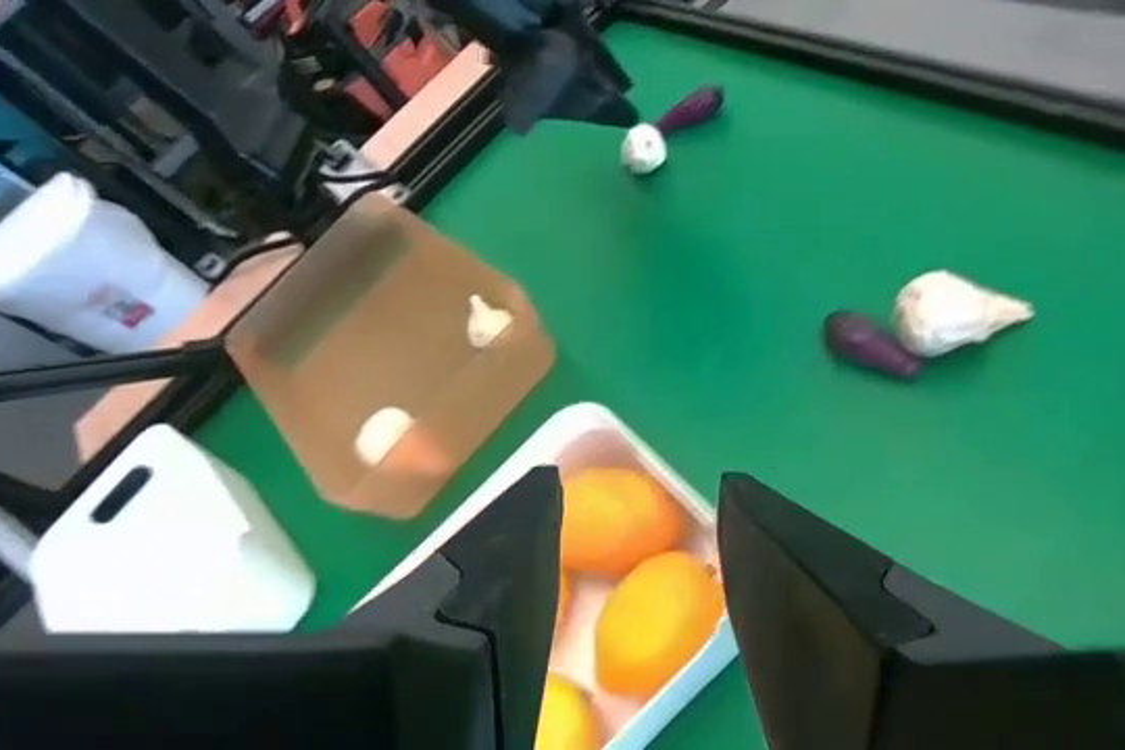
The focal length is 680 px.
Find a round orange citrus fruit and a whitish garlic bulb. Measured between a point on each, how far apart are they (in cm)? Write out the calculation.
Round orange citrus fruit: pixel (659, 615), depth ≈ 31.3 cm
Whitish garlic bulb: pixel (951, 313), depth ≈ 34.5 cm
Offset in the image plane ≈ 21.0 cm
Depth offset = 34.5 - 31.3 = 3.2 cm
Distance = sqrt(offset in the image plane^2 + depth offset^2) = sqrt(21.0^2 + 3.2^2) = 21.2 cm
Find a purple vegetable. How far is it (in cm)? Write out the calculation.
Position in the image: (863, 344)
Edges: (824, 328), (922, 361)
Apparent size = sqrt((922 - 824)^2 + (361 - 328)^2) = 103 px
True size ≈ 5.5 cm
Depth = focal length * true size / apparent size = 680 * 5.5 / 103 = 36.3 cm
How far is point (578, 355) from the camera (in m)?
0.49
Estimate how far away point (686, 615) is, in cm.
31.0
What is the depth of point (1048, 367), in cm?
34.8
